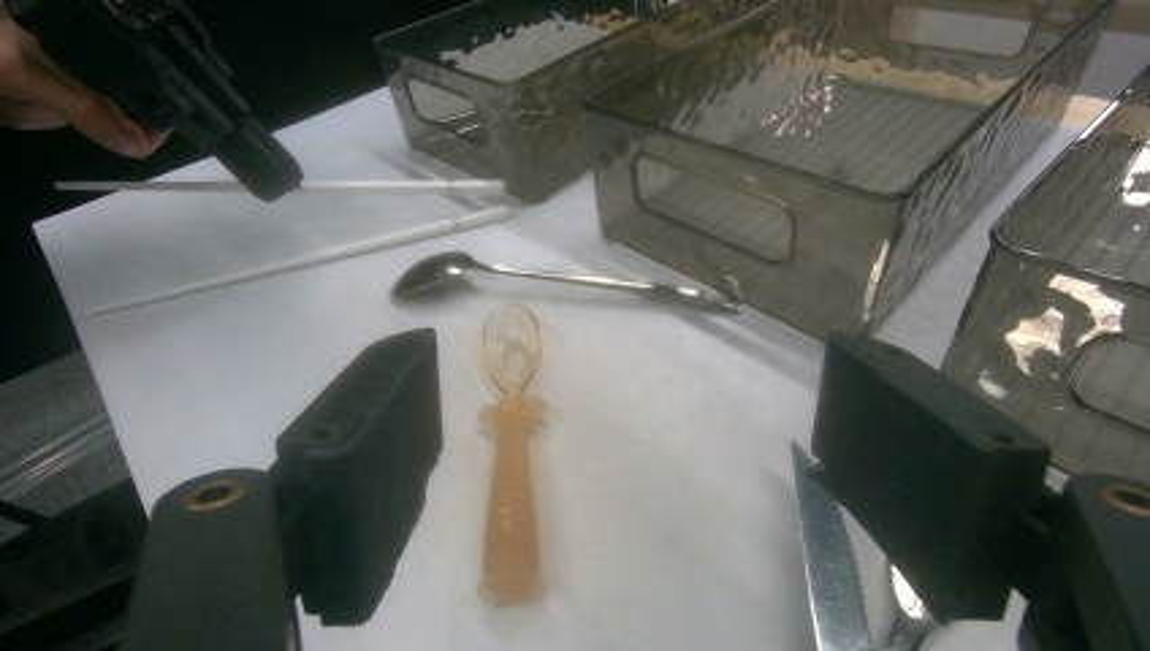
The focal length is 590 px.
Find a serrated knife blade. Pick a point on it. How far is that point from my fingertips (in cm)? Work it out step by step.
Where the fingertips would meet: at (620, 371), depth ≈ 11.2 cm
Serrated knife blade: at (828, 551), depth ≈ 17.4 cm
Ahead = object depth - fingertip depth = 17.4 - 11.2 = 6.2 cm
Right of the fingertips ≈ 6.7 cm
Down from the fingertips ≈ 5.9 cm
Straight-line distance = √(ahead² + right² + down²) = √(6.2² + 6.7² + 5.9²) = 10.9 cm
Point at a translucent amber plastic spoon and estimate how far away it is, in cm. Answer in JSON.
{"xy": [513, 343], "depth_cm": 27.7}
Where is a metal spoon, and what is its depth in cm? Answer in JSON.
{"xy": [438, 269], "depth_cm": 32.0}
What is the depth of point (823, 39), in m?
0.409
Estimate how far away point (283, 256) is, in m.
0.357
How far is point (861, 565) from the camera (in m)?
0.185
